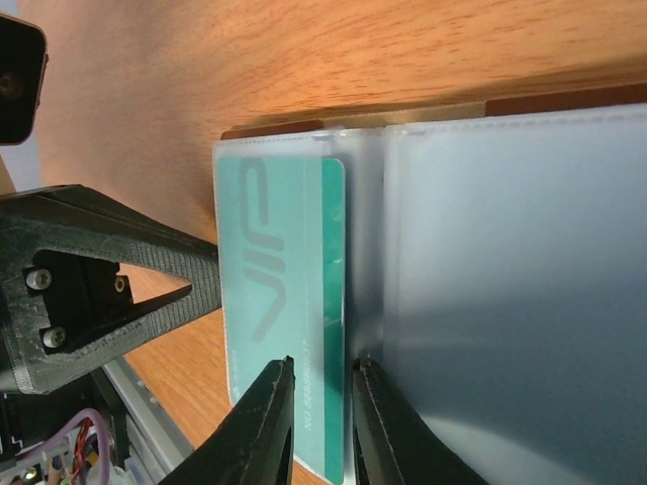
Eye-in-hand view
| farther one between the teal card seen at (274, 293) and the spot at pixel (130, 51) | spot at pixel (130, 51) |
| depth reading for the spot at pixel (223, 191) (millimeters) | 124 |
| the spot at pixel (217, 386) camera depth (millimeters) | 185 |
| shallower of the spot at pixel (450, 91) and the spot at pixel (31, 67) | spot at pixel (450, 91) |
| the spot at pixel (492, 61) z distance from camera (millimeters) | 71 |
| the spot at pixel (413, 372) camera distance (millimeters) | 88 |
